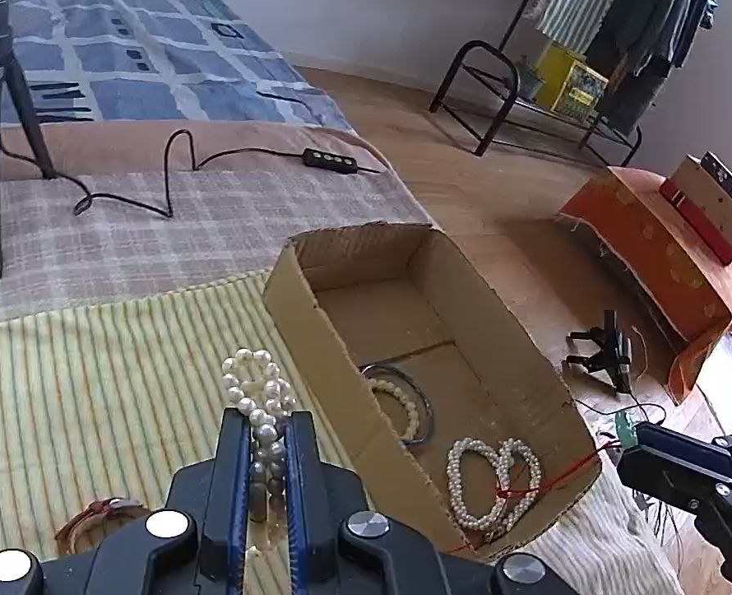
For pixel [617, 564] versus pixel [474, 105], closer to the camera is pixel [617, 564].
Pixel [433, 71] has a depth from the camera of 2.126 meters.
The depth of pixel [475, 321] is 0.437 meters.
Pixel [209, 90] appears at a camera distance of 0.646 meters.
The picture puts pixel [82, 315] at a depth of 0.298 meters.
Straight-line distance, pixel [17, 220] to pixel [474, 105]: 2.282 meters.
